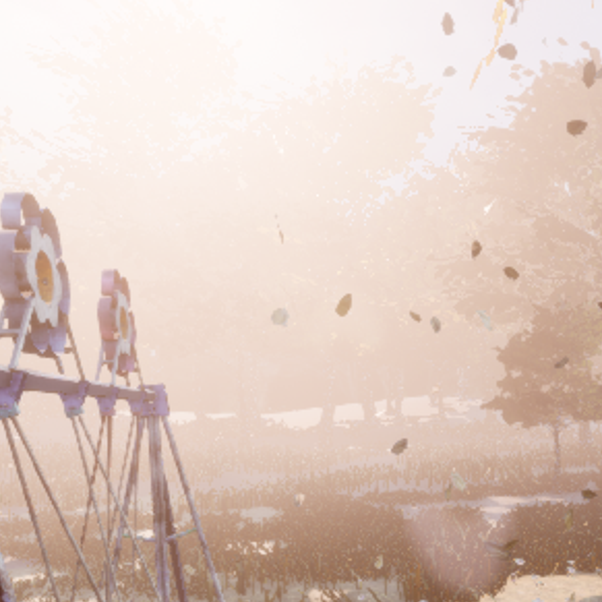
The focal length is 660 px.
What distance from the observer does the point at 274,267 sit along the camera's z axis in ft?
202

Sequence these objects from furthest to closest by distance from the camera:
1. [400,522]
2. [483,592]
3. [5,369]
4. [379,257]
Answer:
[379,257] → [400,522] → [483,592] → [5,369]

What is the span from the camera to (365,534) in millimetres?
21719

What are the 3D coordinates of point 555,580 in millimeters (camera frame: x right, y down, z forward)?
(6539, 7135, 15326)

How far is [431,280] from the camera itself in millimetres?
61757

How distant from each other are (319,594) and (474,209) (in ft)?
206

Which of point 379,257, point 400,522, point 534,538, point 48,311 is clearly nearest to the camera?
point 48,311

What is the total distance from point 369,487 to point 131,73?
47381 mm

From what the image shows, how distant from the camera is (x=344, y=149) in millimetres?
63280

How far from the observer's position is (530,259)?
139 feet

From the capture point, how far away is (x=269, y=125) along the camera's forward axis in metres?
64.6

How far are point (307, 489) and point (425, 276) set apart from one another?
31.8 meters

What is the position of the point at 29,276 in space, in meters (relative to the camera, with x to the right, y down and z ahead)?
(-1.78, -0.11, 4.89)

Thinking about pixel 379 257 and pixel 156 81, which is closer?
pixel 379 257

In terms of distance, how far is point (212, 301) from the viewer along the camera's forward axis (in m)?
55.1

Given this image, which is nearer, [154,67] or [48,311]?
[48,311]

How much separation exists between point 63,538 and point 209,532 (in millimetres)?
5806

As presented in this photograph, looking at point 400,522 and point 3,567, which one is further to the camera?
point 400,522

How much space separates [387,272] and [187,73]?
2569 cm

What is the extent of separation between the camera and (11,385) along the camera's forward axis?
4.33m

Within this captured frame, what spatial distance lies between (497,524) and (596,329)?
12756 mm

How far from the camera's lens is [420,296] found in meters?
64.4

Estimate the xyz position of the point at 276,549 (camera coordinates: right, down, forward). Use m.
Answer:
(-0.76, 8.22, 21.08)
